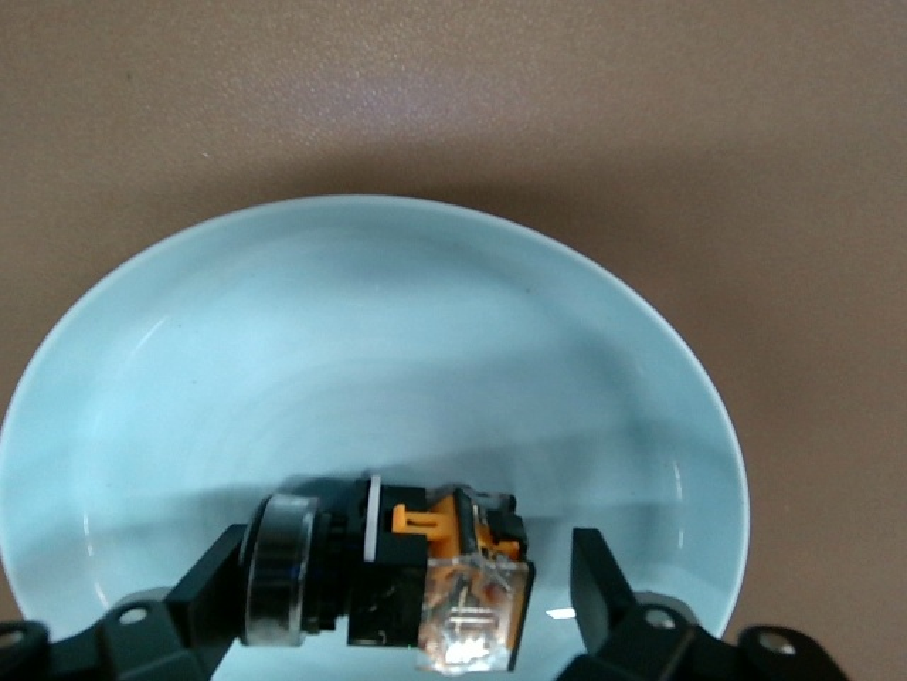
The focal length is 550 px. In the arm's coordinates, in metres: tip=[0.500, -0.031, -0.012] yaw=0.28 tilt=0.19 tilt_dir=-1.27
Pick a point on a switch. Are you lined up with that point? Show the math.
Switch: at (390, 582)
Going straight down, the gripper lands at: (420, 542)
Error right in the image ≈ -0.005 m
Error up in the image ≈ 0.017 m (measured in the arm's xy plane; from this camera angle, the point appears below the landing spot)
Image right, in the arm's axes = (cos(yaw), sin(yaw)) = (cos(0.28), sin(0.28)) = (0.961, 0.276)
Image up, in the arm's axes = (-sin(yaw), cos(yaw)) = (-0.276, 0.961)
Move = error right · image right + error up · image up = -0.005 · (0.961, 0.276) + 0.017 · (-0.276, 0.961) = (-0.009, 0.015) m
Target = tip + move = (0.500, -0.031) + (-0.009, 0.015) = (0.491, -0.016) m
Length of the move = √((-0.009)² + 0.015²) = 0.017 m
Lined up (within 0.02 m)? 0.017 < 0.02, so yes
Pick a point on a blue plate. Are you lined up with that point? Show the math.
Blue plate: at (376, 356)
Going straight down, the gripper lands at: (420, 542)
Error right in the image ≈ -0.008 m
Error up in the image ≈ 0.062 m
Image right, in the arm's axes = (cos(yaw), sin(yaw)) = (cos(0.28), sin(0.28)) = (0.961, 0.276)
Image up, in the arm's axes = (-sin(yaw), cos(yaw)) = (-0.276, 0.961)
Move = error right · image right + error up · image up = -0.008 · (0.961, 0.276) + 0.062 · (-0.276, 0.961) = (-0.025, 0.057) m
Target = tip + move = (0.500, -0.031) + (-0.025, 0.057) = (0.475, 0.026) m
Length of the move = √((-0.025)² + 0.057²) = 0.062 m
Lined up (within 0.02 m)? 0.062 ≥ 0.02, so no
